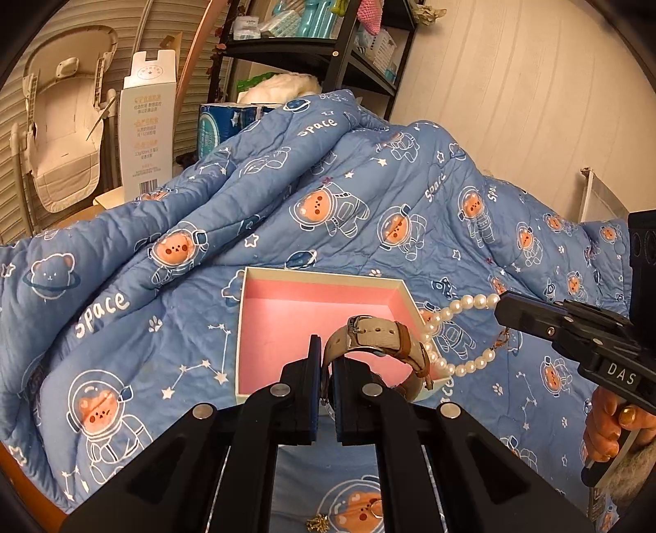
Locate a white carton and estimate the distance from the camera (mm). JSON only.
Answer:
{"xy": [148, 135], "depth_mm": 335}

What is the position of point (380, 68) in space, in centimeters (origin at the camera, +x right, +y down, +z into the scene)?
(23.4, -92.3, 81.9)

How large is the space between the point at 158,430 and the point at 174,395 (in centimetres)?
3.8

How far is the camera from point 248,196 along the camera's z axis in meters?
0.30

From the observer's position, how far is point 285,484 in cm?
14.7

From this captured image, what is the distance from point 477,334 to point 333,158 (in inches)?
15.08

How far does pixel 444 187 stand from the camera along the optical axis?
0.42 meters

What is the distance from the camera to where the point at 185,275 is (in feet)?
0.94

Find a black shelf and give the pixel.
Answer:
(328,49)

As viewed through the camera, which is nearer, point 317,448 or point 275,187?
point 317,448

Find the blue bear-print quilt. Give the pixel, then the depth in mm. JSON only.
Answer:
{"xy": [369, 204], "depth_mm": 367}

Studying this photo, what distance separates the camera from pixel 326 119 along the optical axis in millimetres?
379

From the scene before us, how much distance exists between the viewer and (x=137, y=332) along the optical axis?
7.72 inches

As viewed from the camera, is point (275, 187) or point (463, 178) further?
point (463, 178)

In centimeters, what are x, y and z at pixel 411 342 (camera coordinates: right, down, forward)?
(3.5, 2.7, 9.8)

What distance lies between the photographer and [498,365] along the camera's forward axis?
0.30 meters

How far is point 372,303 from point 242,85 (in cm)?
170.5

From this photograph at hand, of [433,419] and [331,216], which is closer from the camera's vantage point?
[433,419]

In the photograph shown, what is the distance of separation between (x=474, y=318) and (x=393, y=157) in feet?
0.98

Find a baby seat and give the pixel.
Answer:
(61, 139)

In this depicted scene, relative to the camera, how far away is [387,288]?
326 mm
